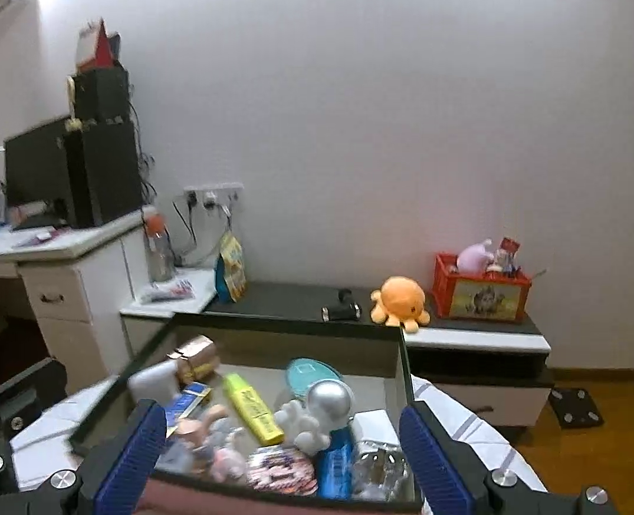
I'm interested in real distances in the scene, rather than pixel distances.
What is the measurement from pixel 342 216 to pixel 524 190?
71.6 centimetres

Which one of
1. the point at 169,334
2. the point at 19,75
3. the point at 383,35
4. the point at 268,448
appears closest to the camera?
the point at 268,448

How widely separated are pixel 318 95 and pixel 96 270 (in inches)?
37.57

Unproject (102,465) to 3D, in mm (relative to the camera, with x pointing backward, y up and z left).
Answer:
(-66, -49, 52)

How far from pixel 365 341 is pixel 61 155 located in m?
1.218

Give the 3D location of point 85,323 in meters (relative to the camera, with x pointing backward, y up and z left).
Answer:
(-0.976, -0.189, 0.736)

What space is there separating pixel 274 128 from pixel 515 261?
3.429 feet

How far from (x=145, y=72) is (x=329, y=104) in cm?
75.3

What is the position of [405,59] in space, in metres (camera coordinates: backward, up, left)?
(-1.127, 0.707, -0.323)

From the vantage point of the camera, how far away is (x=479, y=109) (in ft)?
3.770

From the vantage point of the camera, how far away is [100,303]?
3.368 ft

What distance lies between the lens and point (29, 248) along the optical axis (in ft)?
3.044

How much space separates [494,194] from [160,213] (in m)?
1.313

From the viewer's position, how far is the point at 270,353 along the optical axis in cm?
41.4

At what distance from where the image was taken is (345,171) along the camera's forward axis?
1.282 metres

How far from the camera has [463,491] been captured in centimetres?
6.7

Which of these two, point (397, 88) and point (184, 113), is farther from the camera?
point (184, 113)

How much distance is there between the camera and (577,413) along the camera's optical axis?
3.801ft

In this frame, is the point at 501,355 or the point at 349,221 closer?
the point at 501,355

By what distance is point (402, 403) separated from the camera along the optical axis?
1.027ft

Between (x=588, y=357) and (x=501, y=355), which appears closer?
(x=501, y=355)

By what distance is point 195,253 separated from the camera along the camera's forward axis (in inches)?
56.43

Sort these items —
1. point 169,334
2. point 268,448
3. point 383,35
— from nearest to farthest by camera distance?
point 268,448, point 169,334, point 383,35
